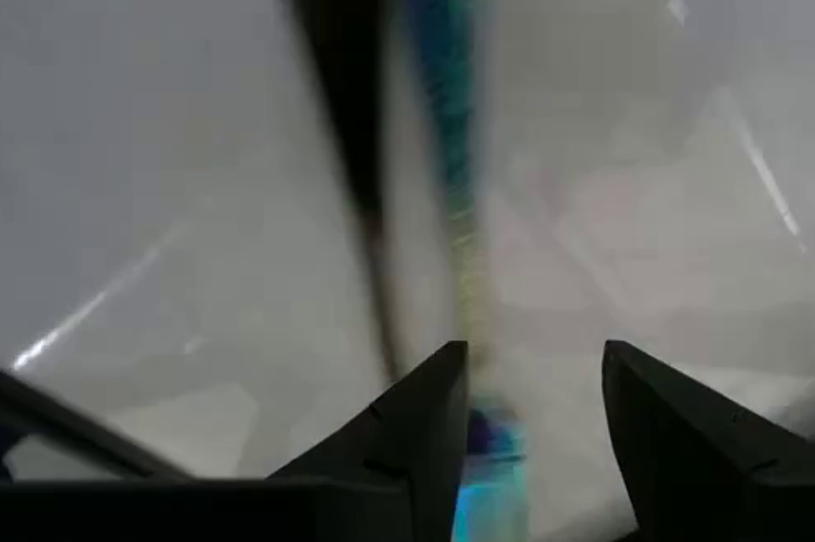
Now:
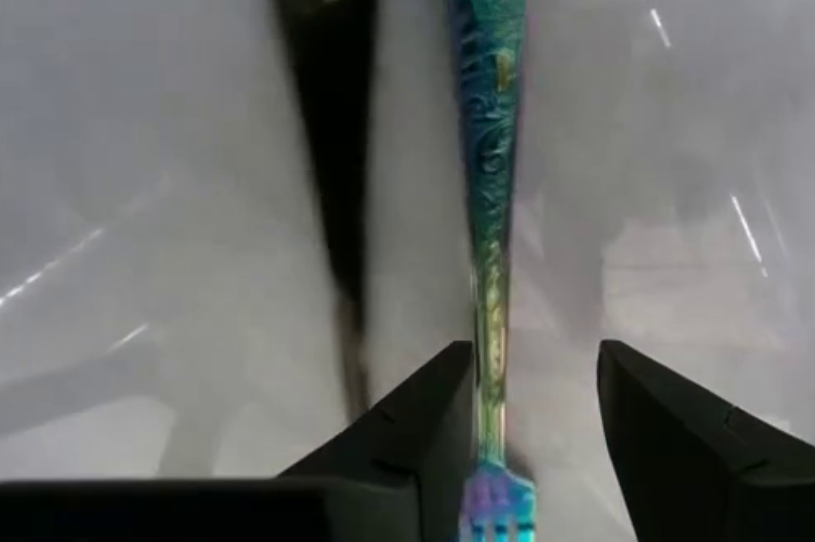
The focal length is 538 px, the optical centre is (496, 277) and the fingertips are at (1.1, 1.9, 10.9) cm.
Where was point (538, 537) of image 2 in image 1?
[529, 468]
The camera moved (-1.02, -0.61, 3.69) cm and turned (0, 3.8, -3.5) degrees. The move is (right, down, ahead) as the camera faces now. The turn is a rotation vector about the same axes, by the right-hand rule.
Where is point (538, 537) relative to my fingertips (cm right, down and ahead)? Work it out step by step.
Same point in image 1: (529, 468)
Lens distortion: small
Corrected for the turn = (529, 468) rotated by (0, -3.8, 3.5) degrees = (482, 468)
Disparity in y = 468 - 537 = -69 px
Pixels from centre = 468 - 277 = 191 px
Depth = (focal length * move down - pixels from centre * move ahead) / disparity = (538 * (-0.61) - 191 * 3.69) / (-69) = (-328.18 - 704.79) / (-69) = -1032.97 / (-69) = 15.0 cm
Right of the camera = (x - centre x) * depth / focal length = (538 - 496) * 15.0 / 538 = 1.2 cm
Down from the camera = (y - centre y) * depth / focal length = (537 - 277) * 15.0 / 538 = 7.2 cm
From the fingertips = (right, down, depth) - fingertips = (1.2, 7.2, 15.0) - (1.1, 1.9, 10.9) = (0.1, 5.3, 4.1) cm
Would closing now pinch that exact spot? no
